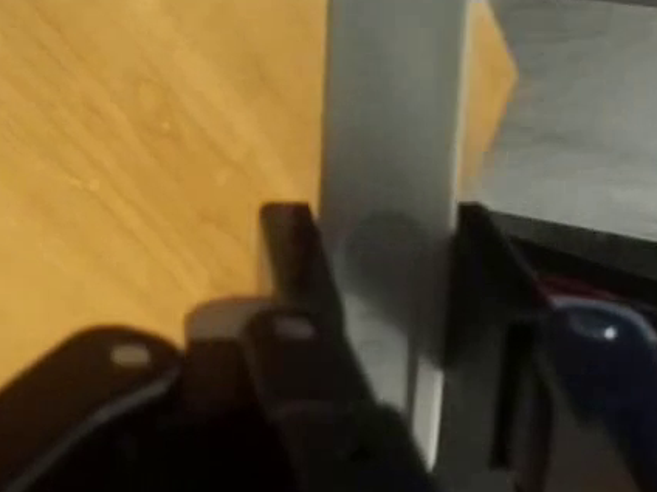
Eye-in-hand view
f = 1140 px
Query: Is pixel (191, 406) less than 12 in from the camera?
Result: yes
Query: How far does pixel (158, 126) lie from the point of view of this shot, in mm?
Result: Close to 372 mm.
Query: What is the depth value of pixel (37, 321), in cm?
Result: The depth is 34.7 cm.
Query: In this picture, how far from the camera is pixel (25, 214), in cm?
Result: Close to 33.0 cm.
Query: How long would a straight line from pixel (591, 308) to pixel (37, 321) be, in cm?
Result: 24.1 cm or so.
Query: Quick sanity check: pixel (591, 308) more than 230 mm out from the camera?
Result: no
